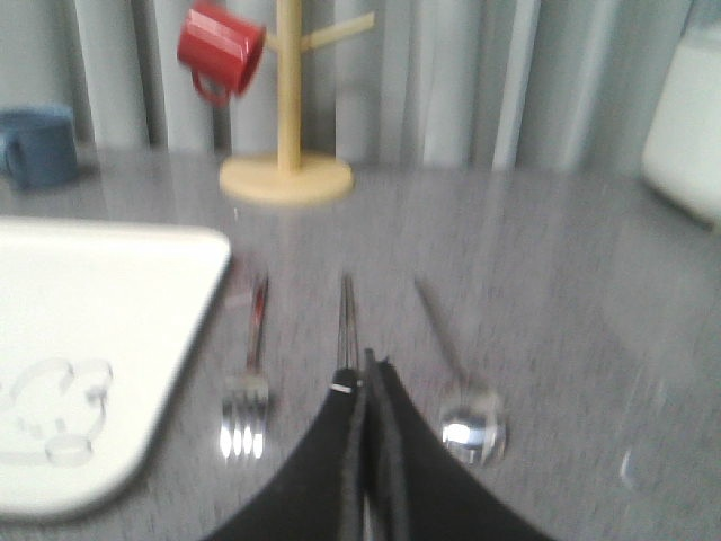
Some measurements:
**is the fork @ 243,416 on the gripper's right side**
no

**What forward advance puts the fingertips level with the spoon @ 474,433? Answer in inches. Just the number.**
6

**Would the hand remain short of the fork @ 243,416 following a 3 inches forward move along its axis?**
yes

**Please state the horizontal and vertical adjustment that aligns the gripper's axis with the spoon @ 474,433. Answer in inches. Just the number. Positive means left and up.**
-2, -5

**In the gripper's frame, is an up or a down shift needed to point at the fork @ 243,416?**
down

